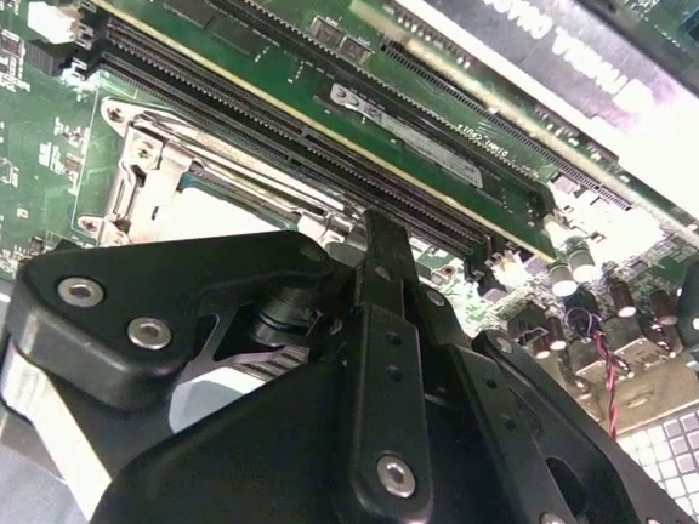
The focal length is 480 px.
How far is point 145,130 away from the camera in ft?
0.491

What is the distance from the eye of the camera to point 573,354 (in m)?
0.201

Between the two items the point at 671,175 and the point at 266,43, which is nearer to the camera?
the point at 671,175

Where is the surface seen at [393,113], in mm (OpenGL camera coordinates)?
(12, 41, -133)

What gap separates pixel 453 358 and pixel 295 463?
0.138 ft

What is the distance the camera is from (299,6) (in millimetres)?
124

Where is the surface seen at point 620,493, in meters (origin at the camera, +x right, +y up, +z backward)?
(0.046, -0.040, -0.082)

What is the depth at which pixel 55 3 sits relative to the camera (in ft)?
0.371

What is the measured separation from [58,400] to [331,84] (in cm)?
9.4

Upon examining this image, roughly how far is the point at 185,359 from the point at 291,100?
6.6 centimetres

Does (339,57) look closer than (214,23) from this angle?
No

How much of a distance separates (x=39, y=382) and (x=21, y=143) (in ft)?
0.432

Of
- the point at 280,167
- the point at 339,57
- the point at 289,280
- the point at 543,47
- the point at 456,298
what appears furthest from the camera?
the point at 456,298

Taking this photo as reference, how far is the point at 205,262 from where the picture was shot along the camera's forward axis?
0.301 feet

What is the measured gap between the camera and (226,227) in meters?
0.171

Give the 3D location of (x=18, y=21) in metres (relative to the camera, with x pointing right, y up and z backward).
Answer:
(-0.094, 0.069, -0.134)

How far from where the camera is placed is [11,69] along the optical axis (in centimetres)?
14.5

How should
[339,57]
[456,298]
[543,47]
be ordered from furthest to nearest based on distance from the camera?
[456,298] > [339,57] > [543,47]

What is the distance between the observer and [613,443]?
9.4 cm

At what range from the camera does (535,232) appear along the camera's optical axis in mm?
135

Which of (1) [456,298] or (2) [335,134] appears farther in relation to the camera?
(1) [456,298]

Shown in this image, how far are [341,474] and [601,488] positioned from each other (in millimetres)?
54

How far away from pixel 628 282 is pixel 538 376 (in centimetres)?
9.4
